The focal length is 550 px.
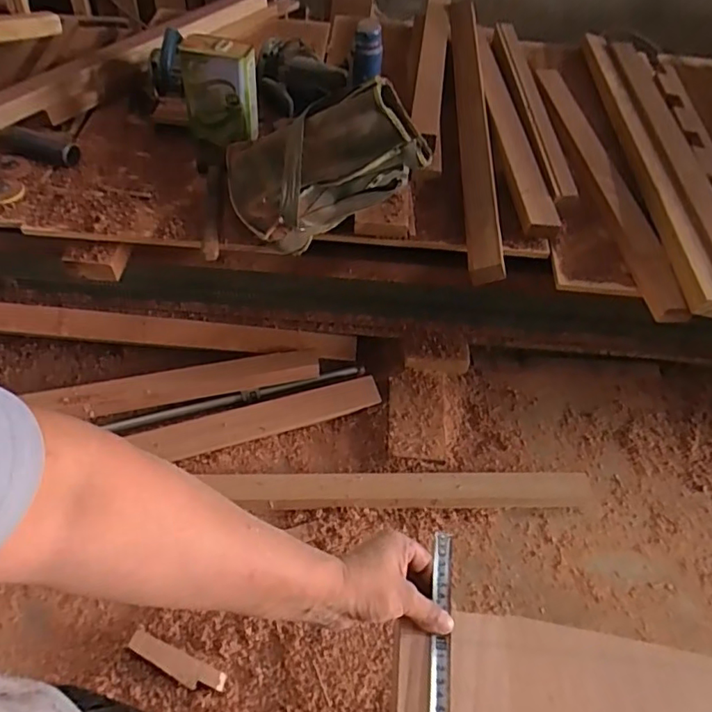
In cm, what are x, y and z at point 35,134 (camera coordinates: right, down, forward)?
(-76.0, -52.4, 130.3)

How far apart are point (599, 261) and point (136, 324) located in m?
1.223

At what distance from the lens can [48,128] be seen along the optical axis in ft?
4.317

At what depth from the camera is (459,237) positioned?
1.279m

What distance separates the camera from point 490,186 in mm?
1372

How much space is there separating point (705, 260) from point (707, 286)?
0.082 m

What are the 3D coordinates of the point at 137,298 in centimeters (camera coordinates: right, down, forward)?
(-63.9, -16.7, 160.4)

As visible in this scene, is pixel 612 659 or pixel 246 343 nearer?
pixel 612 659

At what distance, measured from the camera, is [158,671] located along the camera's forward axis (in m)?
1.171

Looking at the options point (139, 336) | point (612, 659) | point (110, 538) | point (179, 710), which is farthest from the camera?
point (139, 336)

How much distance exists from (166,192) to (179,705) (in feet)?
3.741

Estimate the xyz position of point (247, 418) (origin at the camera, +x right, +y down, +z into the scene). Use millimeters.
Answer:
(-295, 171, 1484)

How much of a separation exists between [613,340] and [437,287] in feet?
1.847

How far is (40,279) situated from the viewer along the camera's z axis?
4.956 feet

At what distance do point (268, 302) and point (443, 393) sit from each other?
0.585 meters

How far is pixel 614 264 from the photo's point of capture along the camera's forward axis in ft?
4.195

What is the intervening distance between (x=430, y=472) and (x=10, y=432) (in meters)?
1.259

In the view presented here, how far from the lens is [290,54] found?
1.579m

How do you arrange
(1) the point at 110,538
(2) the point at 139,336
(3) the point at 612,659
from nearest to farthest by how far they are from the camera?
(1) the point at 110,538 < (3) the point at 612,659 < (2) the point at 139,336

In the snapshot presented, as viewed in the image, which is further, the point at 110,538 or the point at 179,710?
the point at 179,710

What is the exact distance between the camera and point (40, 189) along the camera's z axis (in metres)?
1.266

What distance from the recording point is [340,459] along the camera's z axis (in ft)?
4.917
